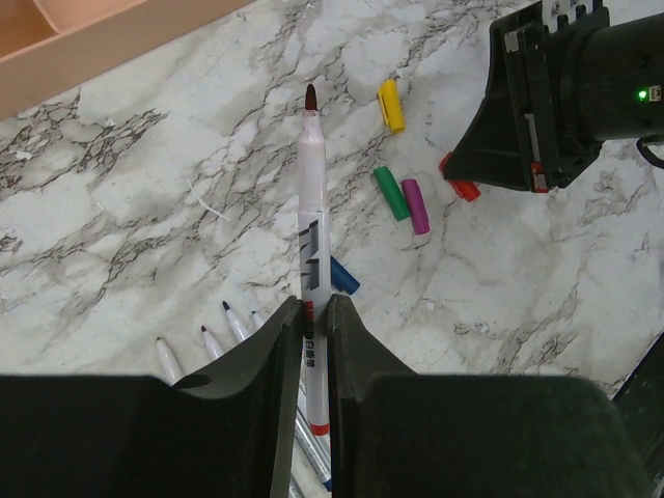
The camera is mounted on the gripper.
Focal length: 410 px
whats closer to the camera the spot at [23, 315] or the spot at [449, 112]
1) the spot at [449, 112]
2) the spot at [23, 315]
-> 2)
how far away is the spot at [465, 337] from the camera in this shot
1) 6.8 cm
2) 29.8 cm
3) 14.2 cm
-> 2)
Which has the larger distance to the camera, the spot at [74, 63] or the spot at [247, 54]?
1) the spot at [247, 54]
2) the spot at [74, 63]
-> 1)
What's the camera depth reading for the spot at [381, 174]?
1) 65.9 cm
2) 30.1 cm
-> 2)
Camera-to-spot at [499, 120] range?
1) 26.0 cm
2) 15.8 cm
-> 1)
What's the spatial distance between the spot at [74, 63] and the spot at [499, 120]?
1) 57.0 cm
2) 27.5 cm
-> 2)
